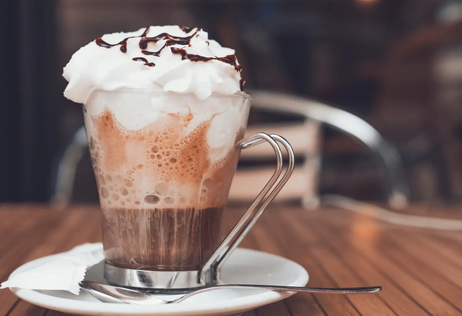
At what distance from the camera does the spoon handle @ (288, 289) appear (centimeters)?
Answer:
35.5 cm
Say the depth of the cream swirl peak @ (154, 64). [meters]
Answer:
0.374 m
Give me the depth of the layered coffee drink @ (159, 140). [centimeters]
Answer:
37.4 cm
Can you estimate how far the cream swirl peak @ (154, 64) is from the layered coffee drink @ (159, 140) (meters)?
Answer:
0.037 m
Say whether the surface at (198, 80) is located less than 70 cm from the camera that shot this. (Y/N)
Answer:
Y
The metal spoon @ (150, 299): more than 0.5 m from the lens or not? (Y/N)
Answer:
N
